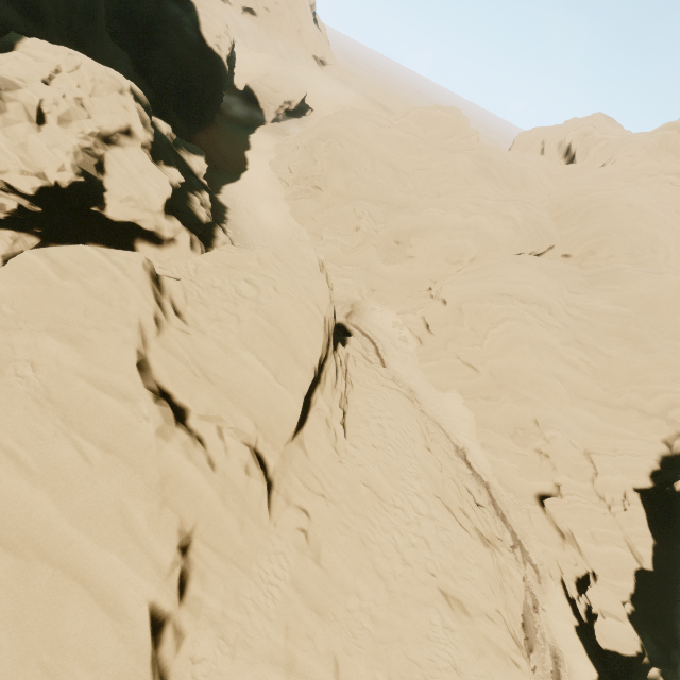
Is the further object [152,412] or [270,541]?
[270,541]

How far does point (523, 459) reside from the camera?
25000 millimetres

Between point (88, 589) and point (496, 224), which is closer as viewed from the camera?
point (88, 589)

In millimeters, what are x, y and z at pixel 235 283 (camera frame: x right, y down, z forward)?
(-3848, -2090, 12500)

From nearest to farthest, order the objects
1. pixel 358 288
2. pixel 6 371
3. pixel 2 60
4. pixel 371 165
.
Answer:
pixel 6 371
pixel 2 60
pixel 358 288
pixel 371 165

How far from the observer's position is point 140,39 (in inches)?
1500

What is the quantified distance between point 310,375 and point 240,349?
112 inches

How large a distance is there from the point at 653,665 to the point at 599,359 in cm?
1711

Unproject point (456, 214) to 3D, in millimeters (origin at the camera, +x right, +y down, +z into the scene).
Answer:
(10667, -11543, 31172)

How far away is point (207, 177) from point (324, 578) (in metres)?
41.7

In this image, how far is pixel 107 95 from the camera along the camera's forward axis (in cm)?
2180

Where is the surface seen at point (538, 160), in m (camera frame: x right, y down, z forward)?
(24.44, -22.08, 41.94)

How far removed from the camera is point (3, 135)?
53.8 ft

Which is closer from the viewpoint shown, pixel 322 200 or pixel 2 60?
pixel 2 60

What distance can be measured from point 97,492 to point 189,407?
280 centimetres

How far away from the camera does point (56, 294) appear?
362 inches

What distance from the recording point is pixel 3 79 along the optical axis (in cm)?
1677

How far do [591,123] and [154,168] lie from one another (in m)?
48.5

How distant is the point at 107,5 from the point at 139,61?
473cm

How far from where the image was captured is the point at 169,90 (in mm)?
38812

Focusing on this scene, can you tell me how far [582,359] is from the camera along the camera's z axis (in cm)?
2508

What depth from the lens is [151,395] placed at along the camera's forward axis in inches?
338

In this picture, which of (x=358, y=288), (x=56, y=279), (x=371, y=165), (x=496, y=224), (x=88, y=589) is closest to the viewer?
(x=88, y=589)
